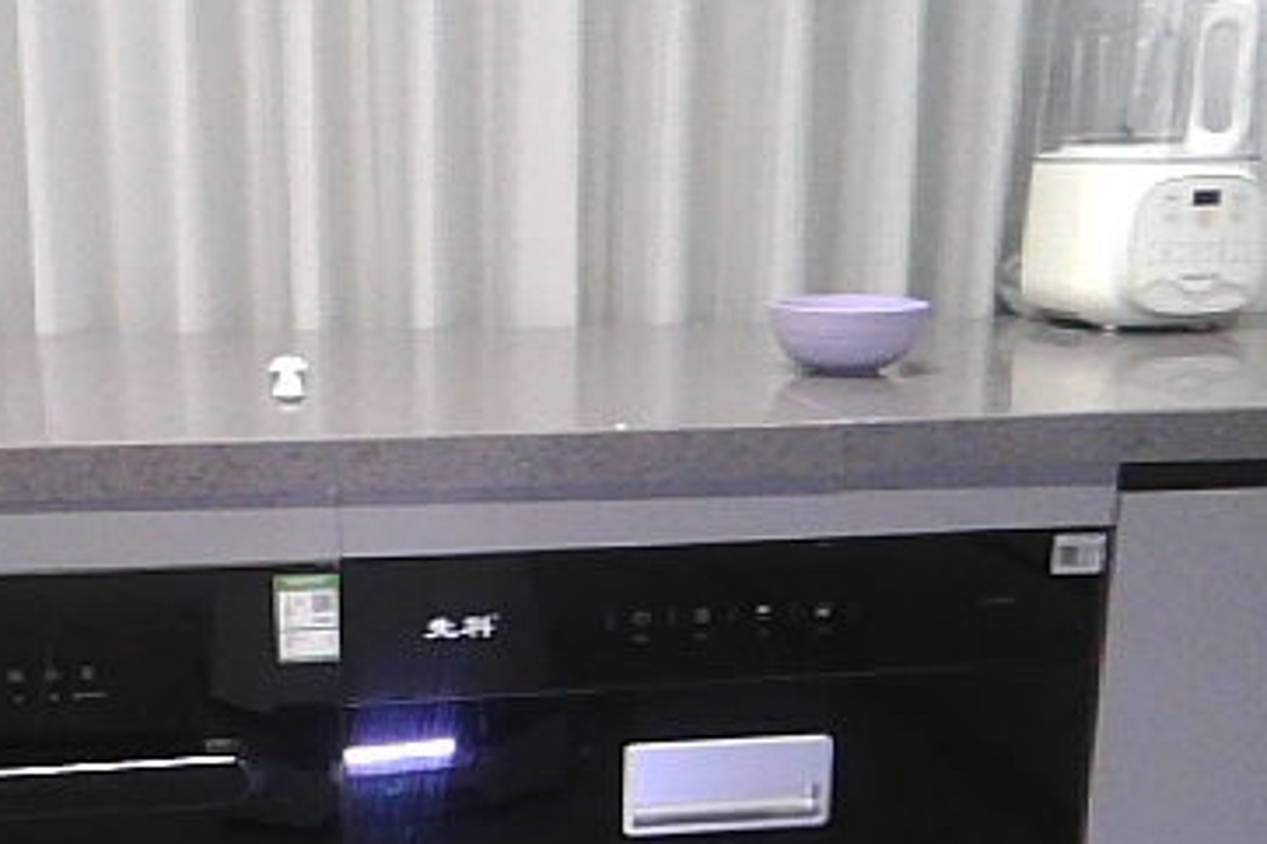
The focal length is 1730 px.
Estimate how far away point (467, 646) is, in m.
1.233
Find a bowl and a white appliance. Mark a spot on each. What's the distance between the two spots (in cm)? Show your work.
Bowl: pixel (834, 330), depth ≈ 143.2 cm
White appliance: pixel (1146, 208), depth ≈ 163.8 cm
Offset across the image ≈ 36.5 cm
Depth offset = 163.8 - 143.2 = 20.6 cm
Straight-line distance = √(offset across the image² + depth offset²) = √(36.5² + 20.6²) = 41.9 cm
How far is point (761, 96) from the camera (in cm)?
180.7
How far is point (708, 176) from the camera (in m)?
1.836
